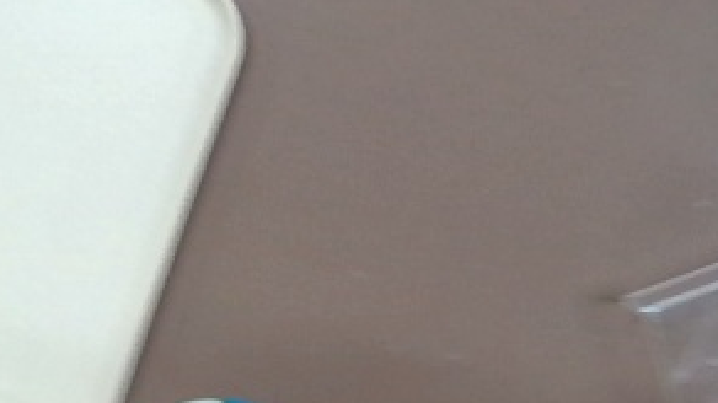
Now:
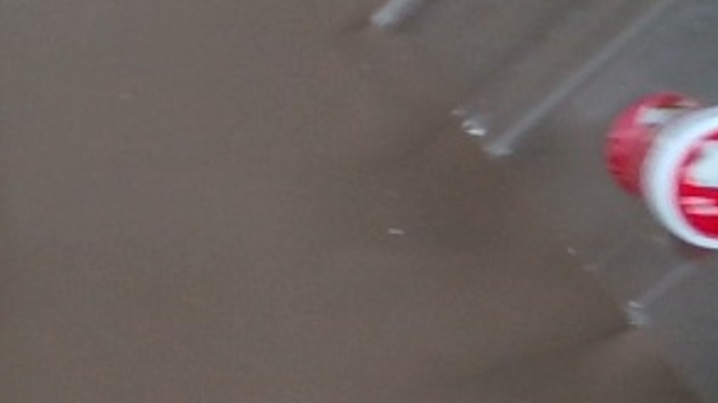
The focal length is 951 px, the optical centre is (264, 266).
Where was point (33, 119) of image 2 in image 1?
[254, 260]
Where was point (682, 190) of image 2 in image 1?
out of view
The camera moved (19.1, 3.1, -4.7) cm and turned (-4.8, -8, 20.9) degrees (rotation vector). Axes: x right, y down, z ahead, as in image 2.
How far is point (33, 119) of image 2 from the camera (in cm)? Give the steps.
Match in image 1: (254, 260)
Lens distortion: small
Corrected for the turn = (254, 260) rotated by (4.8, 8, -20.9) degrees = (369, 161)
Parallax in x = 369 - 33 = 336 px
Pixels from centre = 369 - 264 = 105 px
Depth = (focal length × move right - pixels from centre × move ahead) / parallax = (951 × 19.1 - 105 × (-4.7)) / 336 = (18164.1 - (-493.5)) / 336 = 18657.6 / 336 = 55.5 cm
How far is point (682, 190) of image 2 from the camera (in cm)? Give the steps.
Match in image 1: out of view, so can't triangulate
Estimated depth ≈ 36.7 cm
